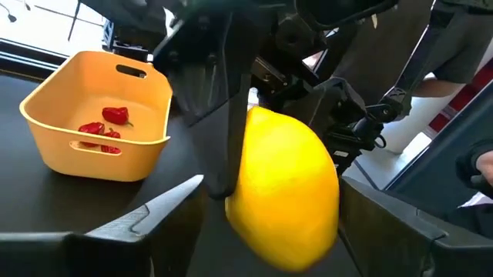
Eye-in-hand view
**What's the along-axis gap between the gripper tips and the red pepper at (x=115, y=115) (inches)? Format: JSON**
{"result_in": 10.3}

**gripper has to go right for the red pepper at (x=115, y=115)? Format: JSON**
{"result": false}

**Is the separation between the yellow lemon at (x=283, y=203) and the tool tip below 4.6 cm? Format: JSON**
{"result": true}

